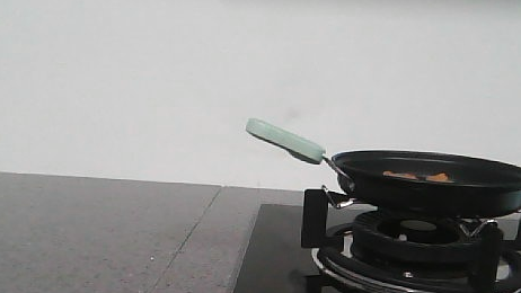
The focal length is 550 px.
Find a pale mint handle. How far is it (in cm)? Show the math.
Position in the image: (299, 147)
Edges: (247, 125), (323, 158)
Apparent size = √((323 - 247)² + (158 - 125)²) = 83 px
Physical size ≈ 6.3 cm
Depth = focal length × physical size / apparent size = 550 × 6.3 / 83 = 41.7 cm
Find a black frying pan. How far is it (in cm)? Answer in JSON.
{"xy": [389, 179], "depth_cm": 39.6}
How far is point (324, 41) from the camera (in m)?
0.690
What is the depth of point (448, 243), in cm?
42.4
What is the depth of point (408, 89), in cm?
70.3
